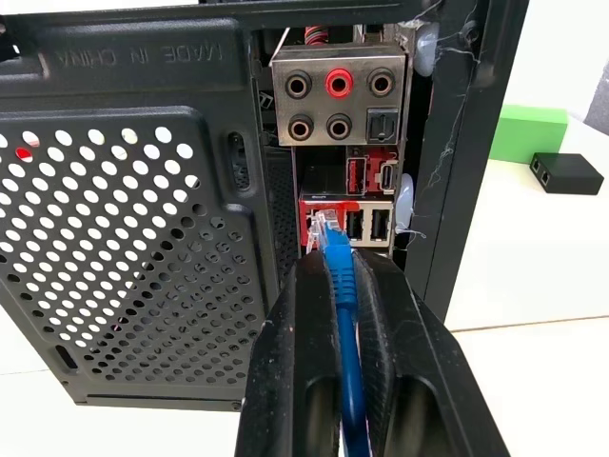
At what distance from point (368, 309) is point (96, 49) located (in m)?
0.10

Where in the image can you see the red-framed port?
(307, 210)

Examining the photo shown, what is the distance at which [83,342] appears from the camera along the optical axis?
0.18 metres

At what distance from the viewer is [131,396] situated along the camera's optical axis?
202mm

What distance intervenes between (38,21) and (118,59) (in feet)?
0.07

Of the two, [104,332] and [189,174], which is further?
[104,332]

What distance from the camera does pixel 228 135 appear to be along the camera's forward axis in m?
0.12

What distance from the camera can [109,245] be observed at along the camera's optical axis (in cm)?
14.1

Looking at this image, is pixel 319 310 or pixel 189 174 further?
pixel 189 174

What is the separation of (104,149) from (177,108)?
29mm

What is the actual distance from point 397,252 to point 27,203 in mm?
136

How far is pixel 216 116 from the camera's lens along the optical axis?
11.1cm

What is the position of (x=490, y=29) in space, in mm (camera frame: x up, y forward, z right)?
(48, 90, 46)

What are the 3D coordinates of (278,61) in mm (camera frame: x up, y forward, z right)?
(47, 104, -6)

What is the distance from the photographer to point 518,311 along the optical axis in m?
0.25

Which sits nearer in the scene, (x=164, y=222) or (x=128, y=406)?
(x=164, y=222)

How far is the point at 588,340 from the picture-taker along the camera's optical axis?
23.2 centimetres

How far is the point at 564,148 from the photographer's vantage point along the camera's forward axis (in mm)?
468

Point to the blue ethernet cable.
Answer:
[340,286]
